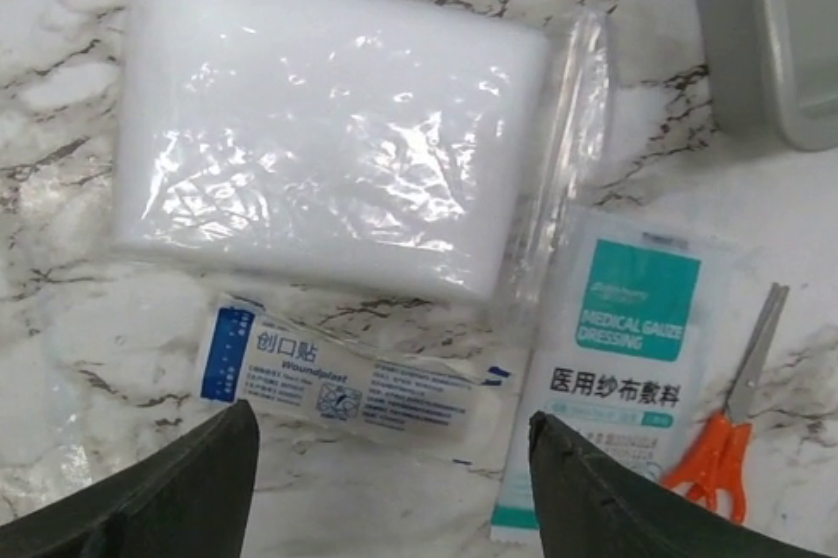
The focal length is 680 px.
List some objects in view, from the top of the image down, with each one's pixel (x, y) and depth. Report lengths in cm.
white adhesive bandage packet: [631, 309], 20.1 cm
white adhesive bandage packet: [433, 407], 18.8 cm
orange-handled scissors: [712, 465], 21.7 cm

